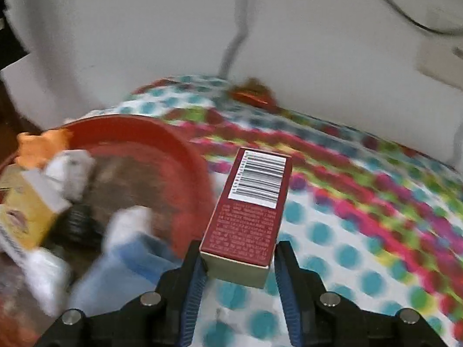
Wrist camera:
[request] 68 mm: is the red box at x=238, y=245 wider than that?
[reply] nope
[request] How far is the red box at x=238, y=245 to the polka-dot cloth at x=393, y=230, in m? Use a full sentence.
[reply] The distance from the red box at x=238, y=245 to the polka-dot cloth at x=393, y=230 is 0.229 m.
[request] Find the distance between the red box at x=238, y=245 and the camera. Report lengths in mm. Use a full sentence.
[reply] The distance between the lens and the red box at x=238, y=245 is 102 mm.
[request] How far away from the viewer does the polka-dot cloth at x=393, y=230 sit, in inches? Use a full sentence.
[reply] From the lens, the polka-dot cloth at x=393, y=230 is about 10.0 in away.
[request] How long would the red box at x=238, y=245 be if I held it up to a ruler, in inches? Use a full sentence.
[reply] Measured along its longest side, the red box at x=238, y=245 is about 2.5 in.
